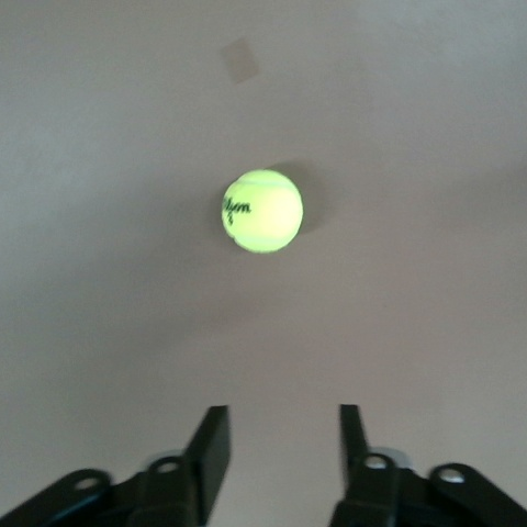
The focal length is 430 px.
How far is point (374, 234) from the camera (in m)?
0.407
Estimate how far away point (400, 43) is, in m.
0.349
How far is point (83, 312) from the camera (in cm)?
42.4
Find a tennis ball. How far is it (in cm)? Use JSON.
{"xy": [261, 205], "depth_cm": 33.1}
